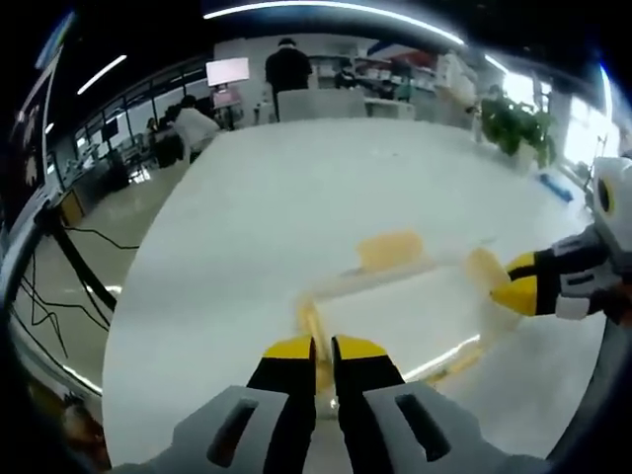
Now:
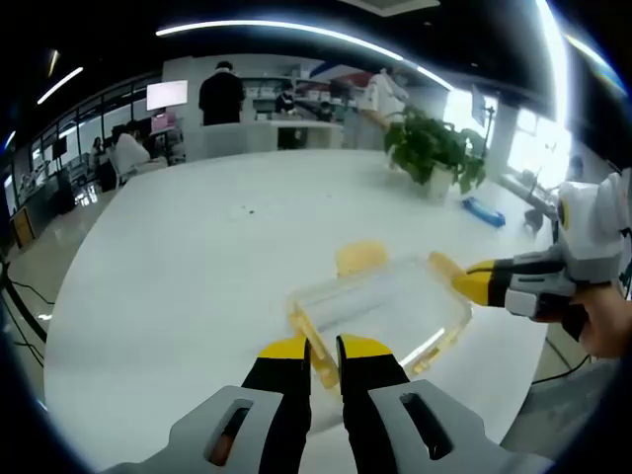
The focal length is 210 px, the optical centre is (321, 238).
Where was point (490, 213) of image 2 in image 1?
[561, 188]
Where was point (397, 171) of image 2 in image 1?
[483, 143]
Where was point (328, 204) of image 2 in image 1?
[447, 160]
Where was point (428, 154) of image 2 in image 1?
[515, 129]
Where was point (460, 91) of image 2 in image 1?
[517, 75]
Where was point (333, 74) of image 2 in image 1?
[389, 53]
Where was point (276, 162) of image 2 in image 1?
[374, 126]
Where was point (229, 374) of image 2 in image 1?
[451, 273]
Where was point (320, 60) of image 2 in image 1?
[377, 40]
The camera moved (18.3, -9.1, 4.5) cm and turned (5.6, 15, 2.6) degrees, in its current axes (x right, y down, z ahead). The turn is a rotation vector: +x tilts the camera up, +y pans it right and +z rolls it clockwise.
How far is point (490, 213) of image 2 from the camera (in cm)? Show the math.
Same point in image 1: (561, 188)
Lens distortion: too large to triangulate
Estimated depth ~ 53.2 cm
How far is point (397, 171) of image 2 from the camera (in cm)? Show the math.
Same point in image 1: (483, 143)
Lens distortion: too large to triangulate
Estimated depth ~ 87.7 cm
